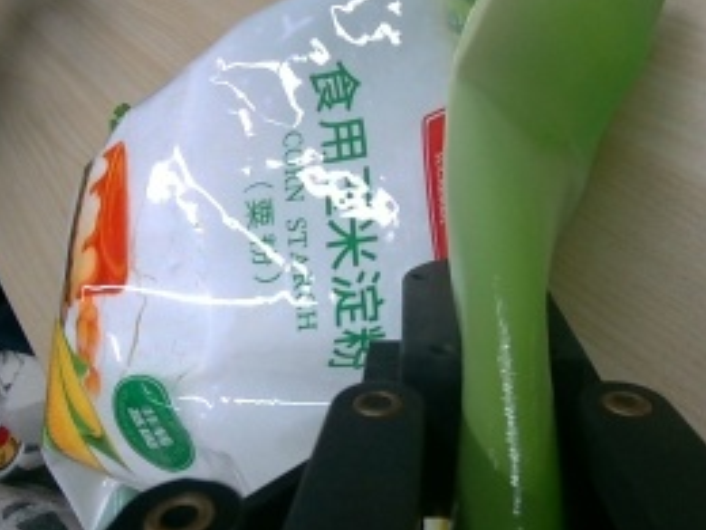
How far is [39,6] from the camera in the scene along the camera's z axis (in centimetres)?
37.8

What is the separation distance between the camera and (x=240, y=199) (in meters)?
0.149

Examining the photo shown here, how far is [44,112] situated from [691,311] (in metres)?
0.330

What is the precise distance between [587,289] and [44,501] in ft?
0.832

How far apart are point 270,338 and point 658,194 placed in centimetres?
9.5

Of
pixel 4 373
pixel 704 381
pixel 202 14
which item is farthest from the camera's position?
pixel 4 373

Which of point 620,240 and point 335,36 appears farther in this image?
point 335,36

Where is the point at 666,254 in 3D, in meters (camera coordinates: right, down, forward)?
(0.070, -0.002, 0.126)

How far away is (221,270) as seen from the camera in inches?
5.77

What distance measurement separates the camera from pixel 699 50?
13.3 cm

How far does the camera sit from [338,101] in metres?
0.149

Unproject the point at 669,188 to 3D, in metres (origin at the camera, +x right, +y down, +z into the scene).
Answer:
(0.073, -0.018, 0.129)

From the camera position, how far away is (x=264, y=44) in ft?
0.517

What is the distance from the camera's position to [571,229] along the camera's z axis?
140 mm

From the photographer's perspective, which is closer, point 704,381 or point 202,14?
point 704,381

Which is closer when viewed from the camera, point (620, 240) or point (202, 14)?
point (620, 240)

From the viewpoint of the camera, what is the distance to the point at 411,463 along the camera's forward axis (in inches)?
2.35

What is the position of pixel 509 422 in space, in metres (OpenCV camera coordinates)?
(0.019, 0.019, 0.069)

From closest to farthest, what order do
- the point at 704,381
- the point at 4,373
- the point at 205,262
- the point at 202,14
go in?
the point at 704,381 < the point at 205,262 < the point at 202,14 < the point at 4,373

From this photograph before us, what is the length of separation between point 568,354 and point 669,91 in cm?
9.1

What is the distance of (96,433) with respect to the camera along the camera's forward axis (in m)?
0.157

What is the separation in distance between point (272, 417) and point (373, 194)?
0.053 m

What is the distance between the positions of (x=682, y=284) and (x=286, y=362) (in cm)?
8.9
